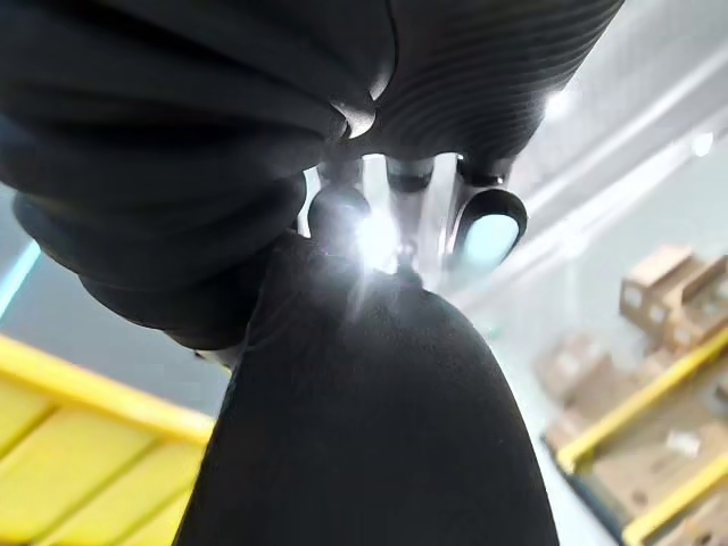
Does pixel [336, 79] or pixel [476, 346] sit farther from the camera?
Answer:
pixel [476, 346]
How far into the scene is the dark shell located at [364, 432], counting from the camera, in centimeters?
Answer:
approximately 6.4 cm
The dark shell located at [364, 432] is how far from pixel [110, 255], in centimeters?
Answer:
approximately 5.6 cm
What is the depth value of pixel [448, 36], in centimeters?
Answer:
approximately 6.1 cm
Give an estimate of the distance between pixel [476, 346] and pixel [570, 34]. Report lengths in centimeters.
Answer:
approximately 6.5 cm
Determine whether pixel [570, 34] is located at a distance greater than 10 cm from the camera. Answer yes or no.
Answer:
no
